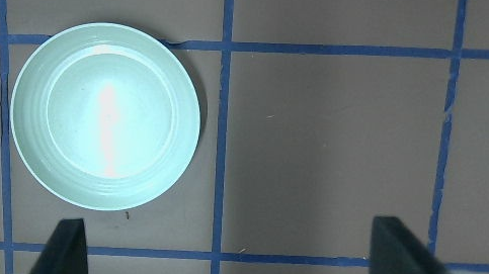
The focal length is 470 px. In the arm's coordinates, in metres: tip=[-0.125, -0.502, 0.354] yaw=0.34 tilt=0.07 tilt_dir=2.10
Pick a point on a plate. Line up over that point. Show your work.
Plate: pixel (105, 116)
Going straight down, the gripper lands at: (216, 103)
Offset right in the picture ≈ -0.120 m
Offset up in the picture ≈ -0.012 m
Picture right, in the arm's axes = (cos(yaw), sin(yaw)) = (cos(0.34), sin(0.34)) = (0.943, 0.333)
Picture up, in the arm's axes = (-sin(yaw), cos(yaw)) = (-0.333, 0.943)
Move = offset right × picture right + offset up × picture up = -0.120 × (0.943, 0.333) + (-0.012) × (-0.333, 0.943) = (-0.109, -0.051) m
New position = tip + move = (-0.125, -0.502) + (-0.109, -0.051) = (-0.234, -0.553) m
Length of the move = √((-0.109)² + (-0.051)²) = 0.120 m
Lined up to begin with (within 0.02 m)? 0.120 ≥ 0.02, so no
